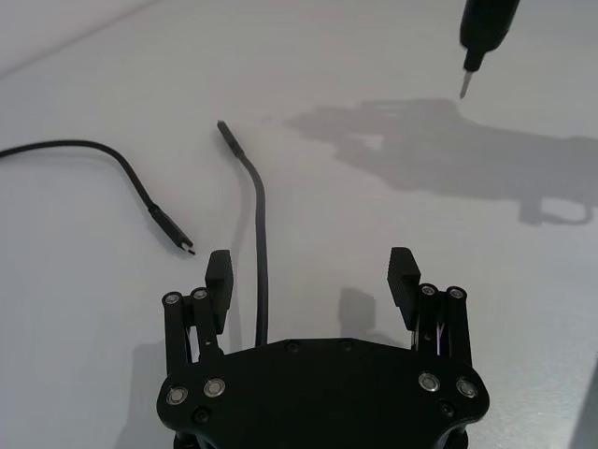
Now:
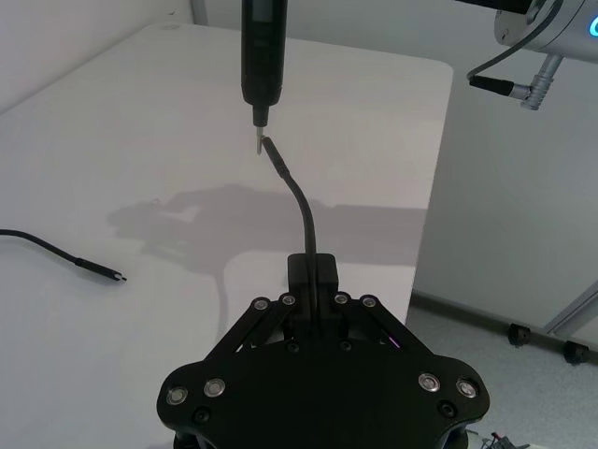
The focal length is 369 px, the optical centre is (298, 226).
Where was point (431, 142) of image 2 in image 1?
out of view
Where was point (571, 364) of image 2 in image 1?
out of view
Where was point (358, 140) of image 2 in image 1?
[541, 76]
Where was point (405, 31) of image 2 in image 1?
out of view
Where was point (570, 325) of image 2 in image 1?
out of view
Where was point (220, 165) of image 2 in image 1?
[352, 87]
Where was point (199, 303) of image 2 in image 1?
[305, 241]
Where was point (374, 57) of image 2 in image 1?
out of view
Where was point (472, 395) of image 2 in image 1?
on the gripper
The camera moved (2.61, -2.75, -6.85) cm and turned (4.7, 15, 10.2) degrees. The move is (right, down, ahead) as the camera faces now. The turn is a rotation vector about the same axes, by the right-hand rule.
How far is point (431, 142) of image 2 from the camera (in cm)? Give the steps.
In image 1: out of view, so can't triangulate
Depth by eye ≈ 43.5 cm
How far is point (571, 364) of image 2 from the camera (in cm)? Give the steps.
In image 1: out of view, so can't triangulate
Depth by eye ≈ 121.8 cm
